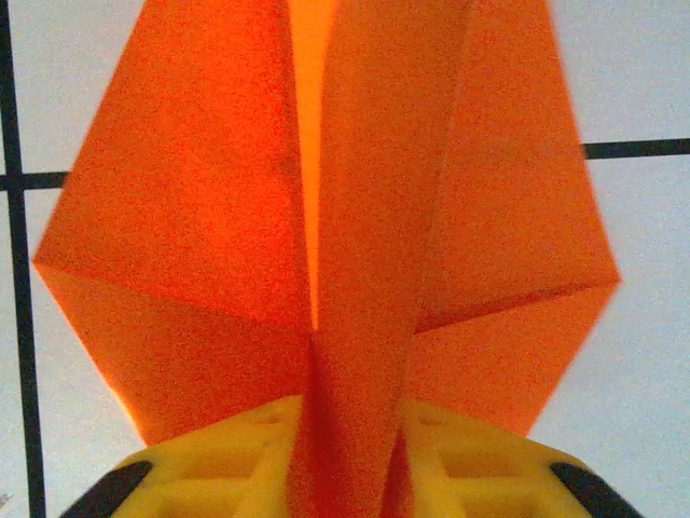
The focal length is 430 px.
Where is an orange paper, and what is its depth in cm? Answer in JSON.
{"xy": [327, 200], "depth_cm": 9.5}
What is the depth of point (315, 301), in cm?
9.8
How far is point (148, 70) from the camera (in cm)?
9.9
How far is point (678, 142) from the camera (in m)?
0.11
